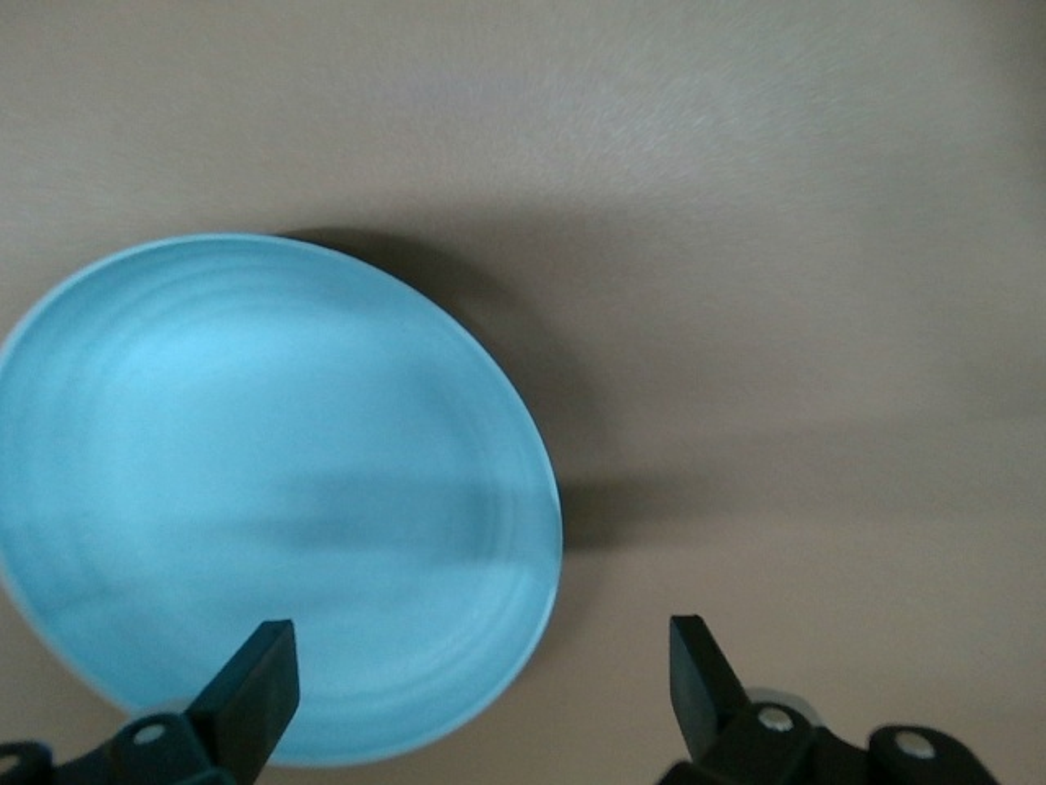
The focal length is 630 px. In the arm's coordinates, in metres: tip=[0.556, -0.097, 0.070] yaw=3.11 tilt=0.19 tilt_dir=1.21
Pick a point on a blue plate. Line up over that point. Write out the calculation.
Blue plate: pixel (278, 489)
Going straight down, the gripper lands at: (506, 507)
Error right in the picture ≈ -0.085 m
Error up in the picture ≈ 0.004 m
Picture right, in the arm's axes = (cos(yaw), sin(yaw)) = (cos(3.11), sin(3.11)) = (-1.000, 0.032)
Picture up, in the arm's axes = (-sin(yaw), cos(yaw)) = (-0.032, -1.000)
Move = error right × picture right + error up × picture up = -0.085 × (-1.000, 0.032) + 0.004 × (-0.032, -1.000) = (0.085, -0.007) m
New position = tip + move = (0.556, -0.097) + (0.085, -0.007) = (0.641, -0.104) m
Length of the move = √(0.085² + (-0.007)²) = 0.085 m
Lined up before moving (within 0.02 m)? 0.085 ≥ 0.02, so no
